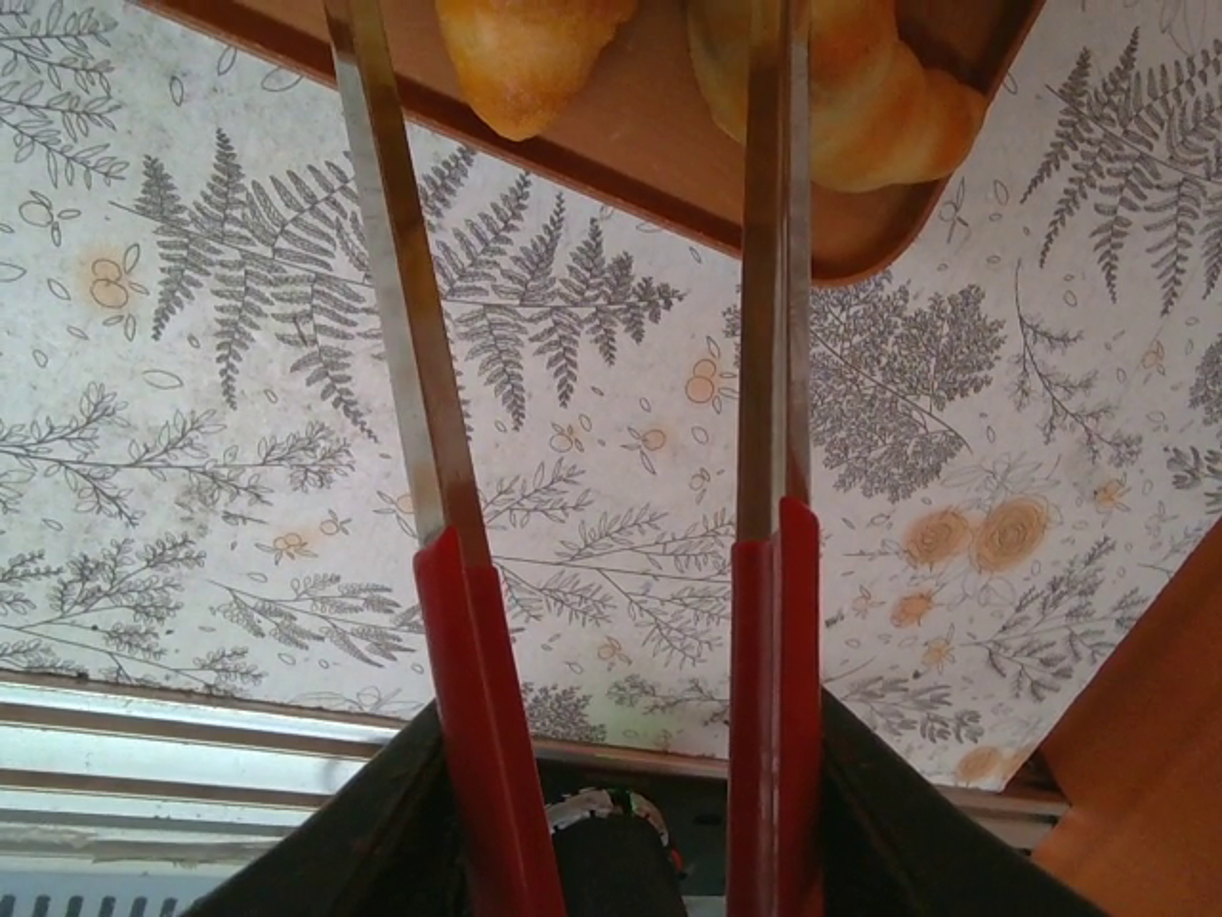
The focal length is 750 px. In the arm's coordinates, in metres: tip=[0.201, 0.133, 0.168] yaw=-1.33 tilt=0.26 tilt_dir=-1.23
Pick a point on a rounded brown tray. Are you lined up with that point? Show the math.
Rounded brown tray: pixel (669, 163)
Where the gripper would land: (491, 357)
Offset right in the image ≈ 0.057 m
Offset up in the image ≈ 0.056 m
Image right, in the arm's axes = (cos(yaw), sin(yaw)) = (cos(-1.33), sin(-1.33)) = (0.238, -0.971)
Image up, in the arm's axes = (-sin(yaw), cos(yaw)) = (0.971, 0.238)
Move = offset right * image right + offset up * image up = 0.057 * (0.238, -0.971) + 0.056 * (0.971, 0.238) = (0.068, -0.042) m
Goal = tip + move = (0.201, 0.133) + (0.068, -0.042) = (0.269, 0.091) m
Length of the move = sqrt(0.068^2 + (-0.042)^2) = 0.080 m
Lined up (within 0.02 m)? 0.080 >= 0.02, so no
